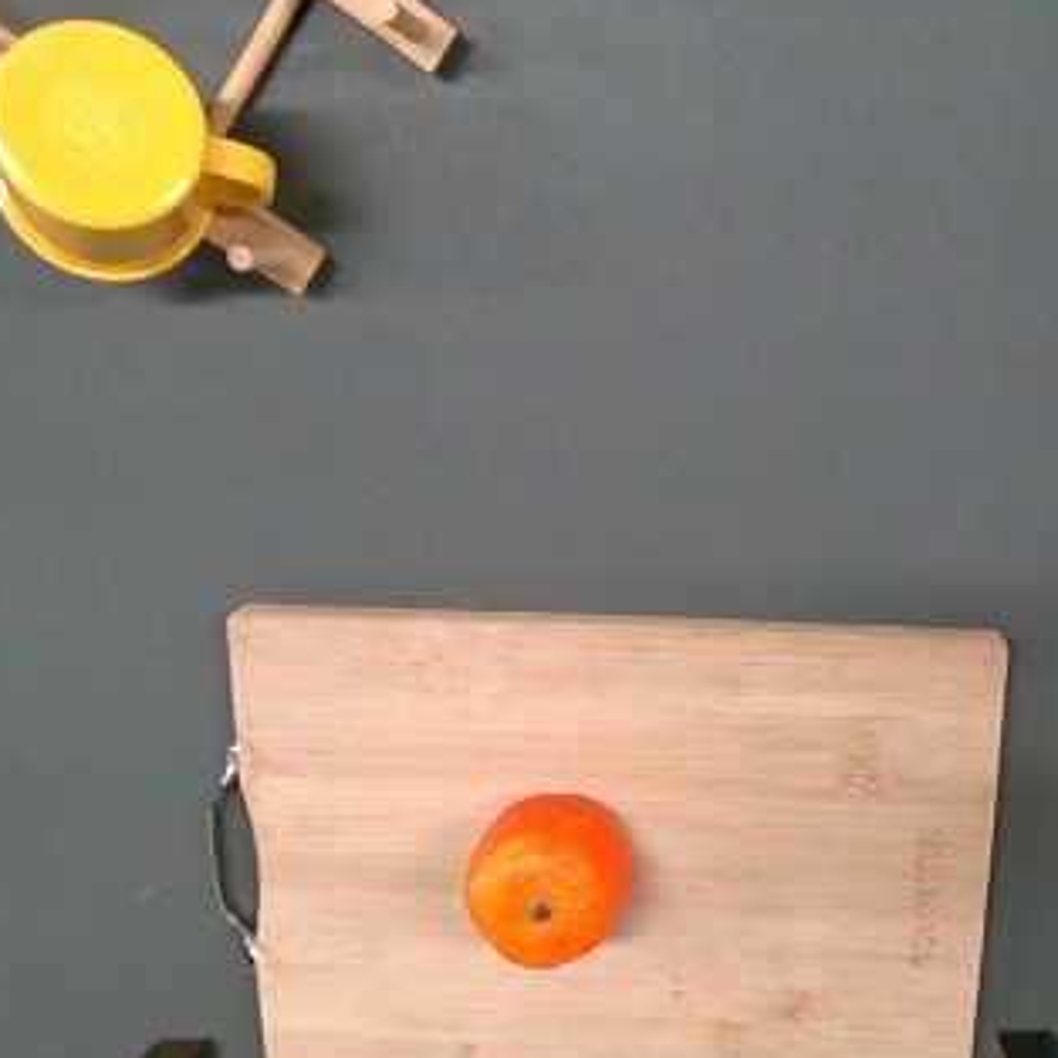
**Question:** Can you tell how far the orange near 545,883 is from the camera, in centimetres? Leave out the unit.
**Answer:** 52.7

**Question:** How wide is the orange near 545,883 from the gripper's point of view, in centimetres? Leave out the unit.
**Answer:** 7.2

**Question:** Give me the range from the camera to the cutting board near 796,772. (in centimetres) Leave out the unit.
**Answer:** 56.5

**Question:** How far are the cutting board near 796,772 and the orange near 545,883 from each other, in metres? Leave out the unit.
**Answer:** 0.117

